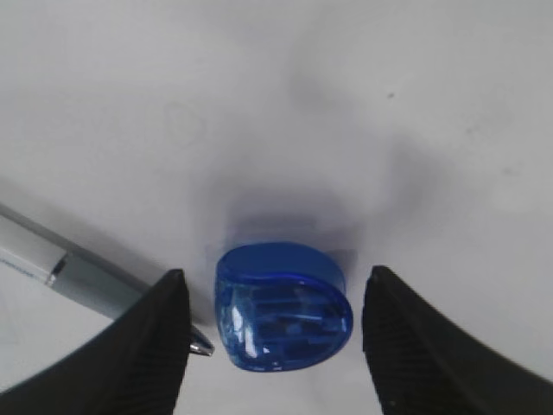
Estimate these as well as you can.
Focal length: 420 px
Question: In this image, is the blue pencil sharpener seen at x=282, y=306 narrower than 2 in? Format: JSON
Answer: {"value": true}

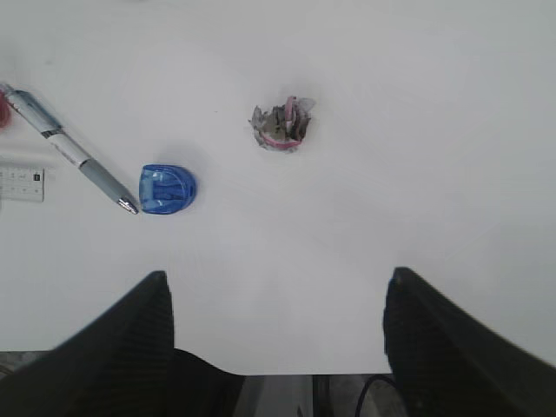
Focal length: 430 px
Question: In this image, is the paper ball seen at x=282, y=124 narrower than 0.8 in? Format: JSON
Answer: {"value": false}

